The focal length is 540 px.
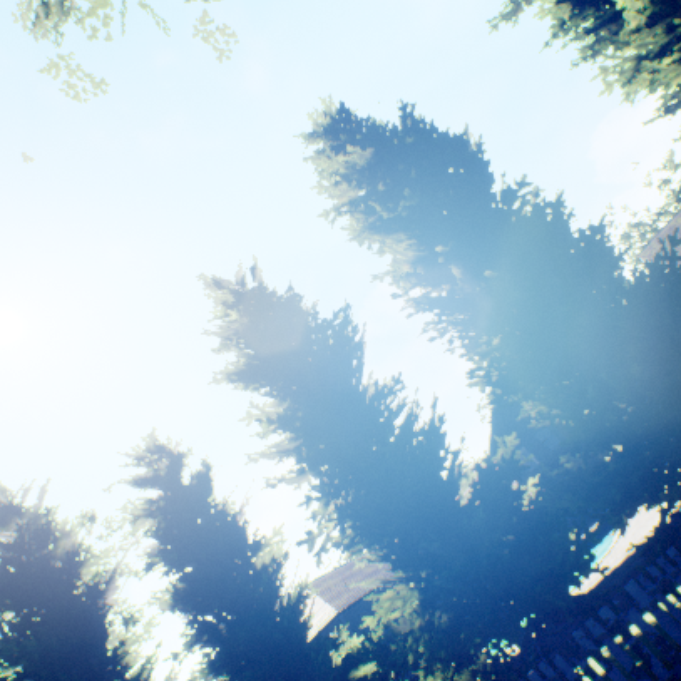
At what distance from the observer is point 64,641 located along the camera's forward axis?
47.6 ft

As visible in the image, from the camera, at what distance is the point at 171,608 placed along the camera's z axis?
12.8m

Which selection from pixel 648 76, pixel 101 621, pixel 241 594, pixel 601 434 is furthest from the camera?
pixel 101 621

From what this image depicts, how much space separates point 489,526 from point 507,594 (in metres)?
2.03

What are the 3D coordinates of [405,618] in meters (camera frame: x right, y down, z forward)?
(1.27, 5.35, 10.60)

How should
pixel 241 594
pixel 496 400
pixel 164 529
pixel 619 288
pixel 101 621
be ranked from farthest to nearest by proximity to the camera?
pixel 101 621
pixel 164 529
pixel 241 594
pixel 496 400
pixel 619 288

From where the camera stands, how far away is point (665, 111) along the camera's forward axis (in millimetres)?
11512

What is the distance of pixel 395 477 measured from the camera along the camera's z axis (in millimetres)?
10858

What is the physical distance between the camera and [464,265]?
9.84m

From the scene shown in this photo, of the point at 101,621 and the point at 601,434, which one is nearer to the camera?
the point at 601,434

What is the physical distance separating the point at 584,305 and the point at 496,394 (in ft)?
7.33

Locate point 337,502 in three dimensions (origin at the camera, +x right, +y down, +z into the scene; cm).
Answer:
(-6, 322, 1088)

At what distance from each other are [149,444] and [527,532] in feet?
32.5

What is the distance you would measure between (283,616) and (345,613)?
113ft

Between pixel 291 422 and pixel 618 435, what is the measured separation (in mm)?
6694

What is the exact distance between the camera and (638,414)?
8070 millimetres

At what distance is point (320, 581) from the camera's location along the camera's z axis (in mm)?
51382

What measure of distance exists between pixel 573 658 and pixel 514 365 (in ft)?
14.3

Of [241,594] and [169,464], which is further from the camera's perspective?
[169,464]

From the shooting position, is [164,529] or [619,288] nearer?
[619,288]

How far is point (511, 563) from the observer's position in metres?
10.4

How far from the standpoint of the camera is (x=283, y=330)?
1374 centimetres

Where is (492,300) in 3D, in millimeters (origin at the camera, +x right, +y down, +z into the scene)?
(2891, -777, 10099)
